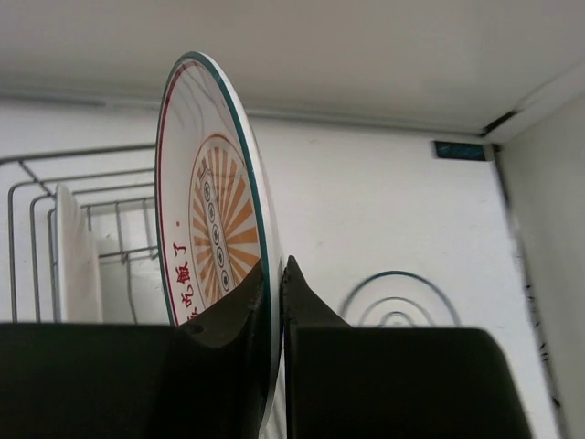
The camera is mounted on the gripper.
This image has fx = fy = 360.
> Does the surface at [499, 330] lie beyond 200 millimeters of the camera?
Yes.
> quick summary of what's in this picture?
A dark gripper holds a white plate with an orange sunburst design and a green rim, with a wire rack holding another white plate behind it on a white surface.
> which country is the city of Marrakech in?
Morocco
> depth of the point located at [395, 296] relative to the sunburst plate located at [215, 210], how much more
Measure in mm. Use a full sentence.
Behind the sunburst plate located at [215, 210], at a greater camera distance, sits the point located at [395, 296], by 291 millimeters.
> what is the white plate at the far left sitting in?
A wire rack
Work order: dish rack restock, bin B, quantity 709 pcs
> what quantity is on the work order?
709 pcs
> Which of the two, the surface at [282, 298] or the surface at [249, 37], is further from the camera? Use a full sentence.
Of the two, the surface at [282, 298] and the surface at [249, 37], the farther is the surface at [249, 37].
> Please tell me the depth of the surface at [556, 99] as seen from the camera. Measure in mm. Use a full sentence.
The z-distance from the camera to the surface at [556, 99] is 545 millimeters.
